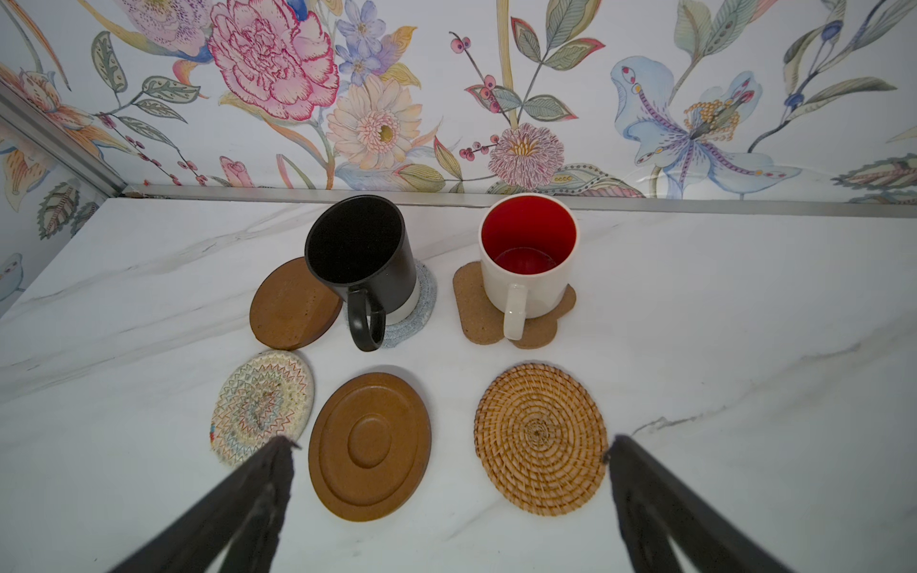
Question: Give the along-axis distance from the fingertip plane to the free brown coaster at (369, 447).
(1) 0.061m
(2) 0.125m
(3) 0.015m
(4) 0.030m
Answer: (2) 0.125m

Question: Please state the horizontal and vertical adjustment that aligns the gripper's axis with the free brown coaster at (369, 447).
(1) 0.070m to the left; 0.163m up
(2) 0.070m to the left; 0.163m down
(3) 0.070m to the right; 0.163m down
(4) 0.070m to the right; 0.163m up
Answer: (2) 0.070m to the left; 0.163m down

